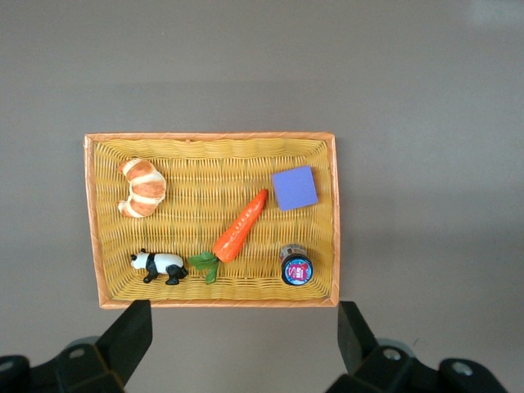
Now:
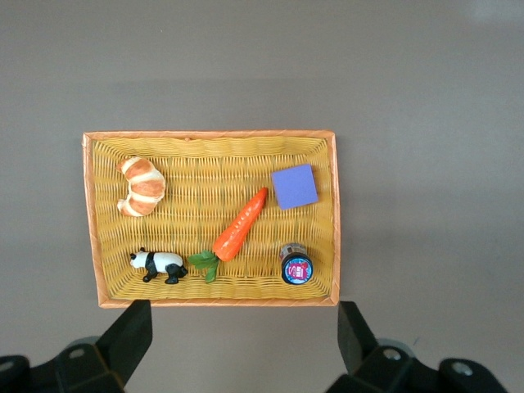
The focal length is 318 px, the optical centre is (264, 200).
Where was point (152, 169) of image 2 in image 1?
[153, 171]
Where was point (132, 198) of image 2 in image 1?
[133, 199]
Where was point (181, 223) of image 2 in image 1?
[181, 225]
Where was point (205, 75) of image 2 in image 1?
[206, 78]
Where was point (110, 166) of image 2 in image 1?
[112, 168]
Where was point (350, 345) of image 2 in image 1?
on the gripper
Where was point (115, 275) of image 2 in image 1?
[115, 276]
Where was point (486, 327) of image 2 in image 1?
[485, 328]
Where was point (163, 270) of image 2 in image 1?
[163, 271]
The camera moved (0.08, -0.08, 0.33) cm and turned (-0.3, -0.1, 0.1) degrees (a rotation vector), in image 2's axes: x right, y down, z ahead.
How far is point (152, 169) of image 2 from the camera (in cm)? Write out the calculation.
In image 1: (153, 171)
Lens distortion: small
With the camera's turn undone = (153, 171) rotated by (0.3, 0.1, -0.1) degrees = (154, 170)
Parallax in x = 154 − 152 = 2 px, too small to triangulate
Estimated depth ≈ 51.7 cm
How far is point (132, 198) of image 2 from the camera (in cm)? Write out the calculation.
In image 1: (133, 199)
Lens distortion: small
With the camera's turn undone = (133, 199) rotated by (0.3, 0.1, -0.1) degrees = (134, 198)
Parallax in x = 134 − 132 = 2 px, too small to triangulate
Estimated depth ≈ 51.4 cm
